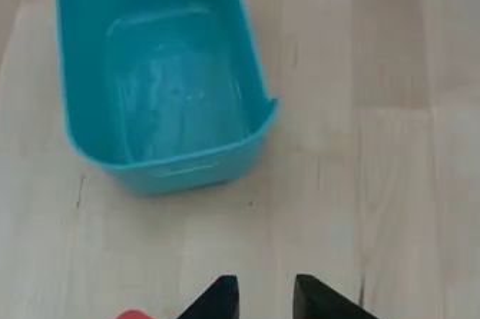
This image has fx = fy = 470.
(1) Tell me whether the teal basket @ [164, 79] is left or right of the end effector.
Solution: left
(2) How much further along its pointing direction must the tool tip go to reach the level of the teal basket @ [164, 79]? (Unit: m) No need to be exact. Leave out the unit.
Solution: 0.22
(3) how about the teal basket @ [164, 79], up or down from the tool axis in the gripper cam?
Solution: up
